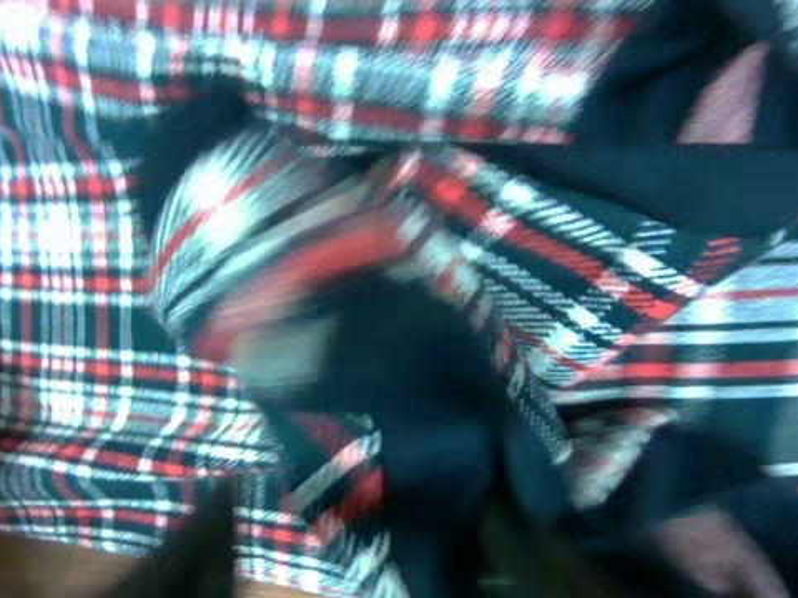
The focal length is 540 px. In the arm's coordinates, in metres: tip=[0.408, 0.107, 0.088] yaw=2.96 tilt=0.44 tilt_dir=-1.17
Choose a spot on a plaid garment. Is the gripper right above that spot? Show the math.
Plaid garment: at (35, 426)
Spot straight below the gripper: (435, 380)
Gap right in the picture ≈ -0.180 m
Gap up in the picture ≈ -0.034 m
Picture right, in the arm's axes = (cos(yaw), sin(yaw)) = (cos(2.96), sin(2.96)) = (-0.984, 0.181)
Picture up, in the arm's axes = (-sin(yaw), cos(yaw)) = (-0.181, -0.984)
Move = gap right × picture right + gap up × picture up = -0.180 × (-0.984, 0.181) + (-0.034) × (-0.181, -0.984) = (0.183, 0.001) m
Target = tip + move = (0.408, 0.107) + (0.183, 0.001) = (0.591, 0.108) m
Length of the move = √(0.183² + 0.001²) = 0.183 m
Lined up (within 0.02 m)? 0.183 ≥ 0.02, so no
